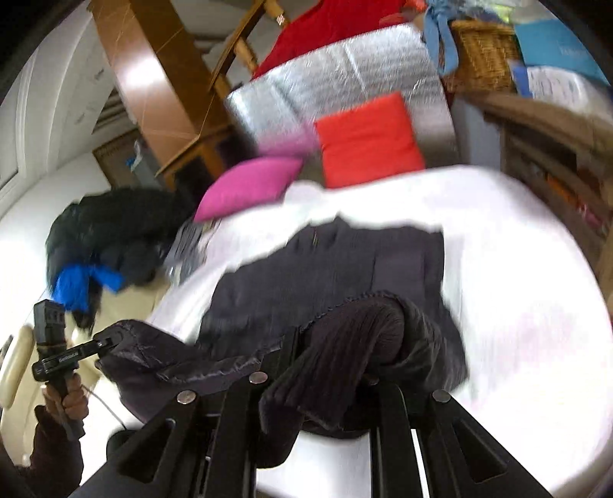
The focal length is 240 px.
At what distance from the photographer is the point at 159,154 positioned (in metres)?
1.060

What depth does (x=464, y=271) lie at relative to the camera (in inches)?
13.64

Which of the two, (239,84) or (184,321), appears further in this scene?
(239,84)

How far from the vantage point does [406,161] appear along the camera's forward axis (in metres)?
0.760

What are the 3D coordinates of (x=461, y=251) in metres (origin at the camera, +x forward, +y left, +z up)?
(0.380, -0.287, 0.032)

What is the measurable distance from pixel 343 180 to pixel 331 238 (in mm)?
427

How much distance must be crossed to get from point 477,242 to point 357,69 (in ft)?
2.911

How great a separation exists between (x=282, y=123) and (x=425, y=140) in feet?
2.278

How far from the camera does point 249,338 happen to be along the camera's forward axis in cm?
41.2

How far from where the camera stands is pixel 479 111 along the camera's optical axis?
2.123 ft

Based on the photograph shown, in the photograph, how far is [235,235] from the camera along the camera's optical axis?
866mm

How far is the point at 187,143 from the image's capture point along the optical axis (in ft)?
3.207

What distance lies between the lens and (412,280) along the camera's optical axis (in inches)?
12.35

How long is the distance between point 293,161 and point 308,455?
40.35 inches

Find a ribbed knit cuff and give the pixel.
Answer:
(345,344)

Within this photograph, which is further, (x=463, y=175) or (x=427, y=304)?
(x=463, y=175)

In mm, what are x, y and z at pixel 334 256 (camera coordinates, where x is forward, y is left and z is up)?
(491, -50, 25)
